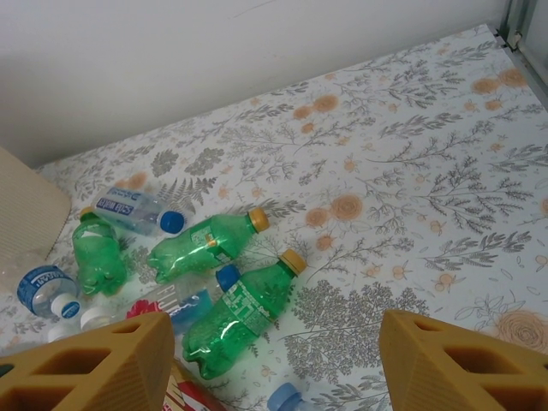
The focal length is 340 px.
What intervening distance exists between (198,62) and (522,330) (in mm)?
614

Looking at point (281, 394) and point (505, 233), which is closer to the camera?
point (281, 394)

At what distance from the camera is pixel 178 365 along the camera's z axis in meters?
0.359

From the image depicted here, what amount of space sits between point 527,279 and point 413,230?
0.114m

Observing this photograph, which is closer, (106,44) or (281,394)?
(281,394)

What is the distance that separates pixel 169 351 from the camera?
93 millimetres

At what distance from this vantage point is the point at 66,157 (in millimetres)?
736

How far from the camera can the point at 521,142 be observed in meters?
0.398

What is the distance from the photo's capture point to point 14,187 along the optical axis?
0.547m

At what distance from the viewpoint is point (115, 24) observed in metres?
0.559

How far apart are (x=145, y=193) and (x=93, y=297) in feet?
0.568

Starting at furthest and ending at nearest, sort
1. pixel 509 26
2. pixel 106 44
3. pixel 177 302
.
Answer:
pixel 106 44, pixel 509 26, pixel 177 302

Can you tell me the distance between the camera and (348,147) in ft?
1.589

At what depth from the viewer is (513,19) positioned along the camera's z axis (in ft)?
1.660

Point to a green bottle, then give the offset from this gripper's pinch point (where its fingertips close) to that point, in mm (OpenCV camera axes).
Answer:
[241, 308], offset (-35, 73, 253)

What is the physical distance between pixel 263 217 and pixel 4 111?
652 millimetres

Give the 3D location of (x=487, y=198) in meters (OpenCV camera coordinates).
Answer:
(0.240, -0.007, 0.378)

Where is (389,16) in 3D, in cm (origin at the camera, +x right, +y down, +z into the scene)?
(19.2, -31.5, 56.1)
